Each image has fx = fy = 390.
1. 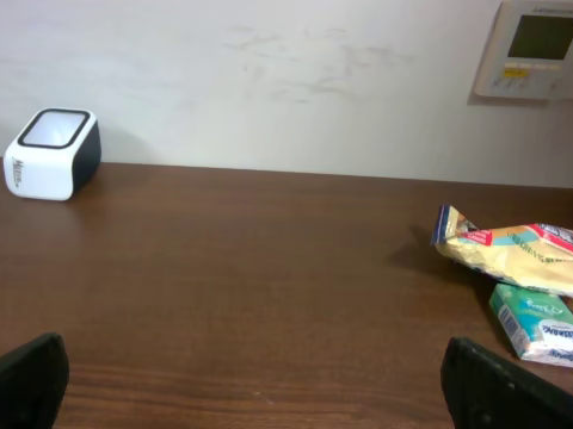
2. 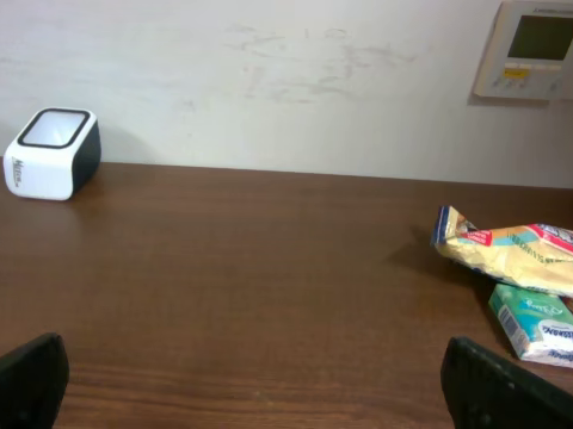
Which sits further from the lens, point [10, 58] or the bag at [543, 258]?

point [10, 58]

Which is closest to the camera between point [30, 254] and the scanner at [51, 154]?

point [30, 254]

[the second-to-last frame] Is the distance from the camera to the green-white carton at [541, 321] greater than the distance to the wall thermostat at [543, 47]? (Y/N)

N

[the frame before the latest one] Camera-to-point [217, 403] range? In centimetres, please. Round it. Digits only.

27

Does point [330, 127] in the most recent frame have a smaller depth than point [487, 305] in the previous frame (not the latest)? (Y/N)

N

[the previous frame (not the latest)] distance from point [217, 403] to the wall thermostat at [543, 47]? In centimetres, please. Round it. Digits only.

62

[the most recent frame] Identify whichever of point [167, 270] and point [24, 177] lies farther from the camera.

point [24, 177]

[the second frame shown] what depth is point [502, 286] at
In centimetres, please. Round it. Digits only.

39

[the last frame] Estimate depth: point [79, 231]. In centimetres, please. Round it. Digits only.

43

